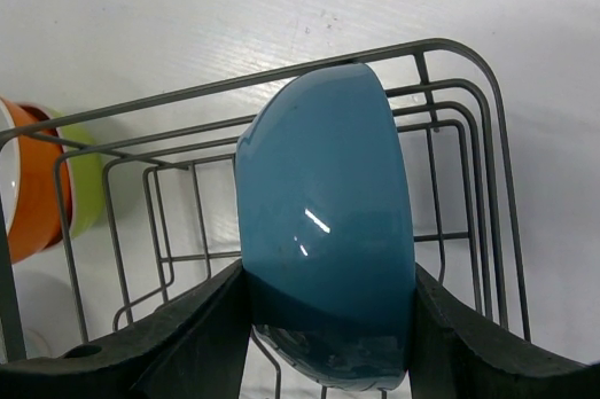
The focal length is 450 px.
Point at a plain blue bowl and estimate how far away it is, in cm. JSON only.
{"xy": [320, 177], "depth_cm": 11.7}
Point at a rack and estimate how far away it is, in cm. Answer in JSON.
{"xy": [433, 111], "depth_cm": 25.3}
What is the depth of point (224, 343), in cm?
11.5
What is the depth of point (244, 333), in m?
0.136
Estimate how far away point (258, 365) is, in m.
0.317
